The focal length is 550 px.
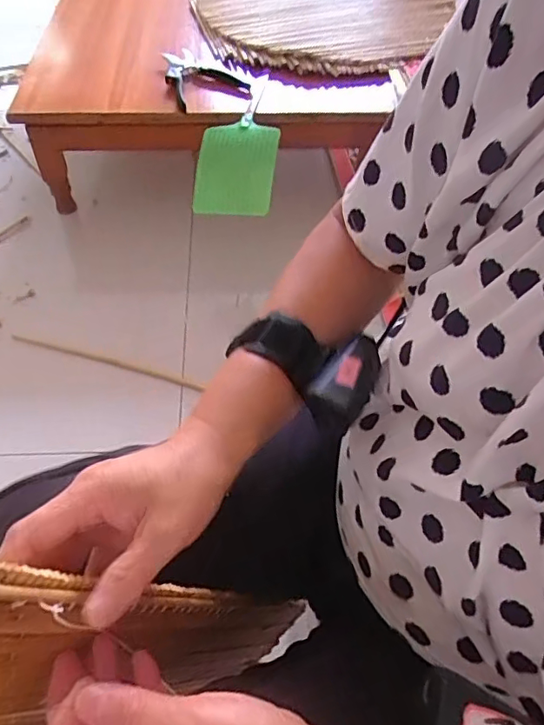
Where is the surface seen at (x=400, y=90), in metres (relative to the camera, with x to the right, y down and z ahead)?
(0.249, -0.528, 1.059)

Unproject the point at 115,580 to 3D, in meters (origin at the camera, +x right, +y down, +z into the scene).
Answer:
(-0.078, 0.108, 0.275)

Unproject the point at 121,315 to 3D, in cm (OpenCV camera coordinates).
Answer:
(-35.1, -10.9, 127.1)

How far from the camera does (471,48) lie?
0.272 m

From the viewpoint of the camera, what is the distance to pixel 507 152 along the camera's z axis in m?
0.255

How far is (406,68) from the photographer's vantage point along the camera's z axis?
41.14 inches

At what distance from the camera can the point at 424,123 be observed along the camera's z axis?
0.315 m

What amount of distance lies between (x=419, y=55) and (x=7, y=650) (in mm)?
1126

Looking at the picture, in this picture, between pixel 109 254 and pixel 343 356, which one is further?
pixel 109 254

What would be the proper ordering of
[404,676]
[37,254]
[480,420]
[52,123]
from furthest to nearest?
1. [37,254]
2. [52,123]
3. [404,676]
4. [480,420]

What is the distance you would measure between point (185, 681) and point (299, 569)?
4.81 inches

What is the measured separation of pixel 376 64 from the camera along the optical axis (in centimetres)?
102.4

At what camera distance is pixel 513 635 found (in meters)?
0.312

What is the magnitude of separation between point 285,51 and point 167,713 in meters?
1.094

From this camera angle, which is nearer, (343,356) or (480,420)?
(480,420)

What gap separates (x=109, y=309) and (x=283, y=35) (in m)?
0.681

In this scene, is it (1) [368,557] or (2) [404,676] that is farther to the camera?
(2) [404,676]

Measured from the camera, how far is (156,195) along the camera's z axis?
1.145m

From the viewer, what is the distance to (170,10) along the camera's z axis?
1301 mm

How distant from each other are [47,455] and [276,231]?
0.702 metres

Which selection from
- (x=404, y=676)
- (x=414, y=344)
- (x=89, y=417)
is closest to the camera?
(x=414, y=344)

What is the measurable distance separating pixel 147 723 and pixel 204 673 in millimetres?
214

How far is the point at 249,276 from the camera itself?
4.216 feet
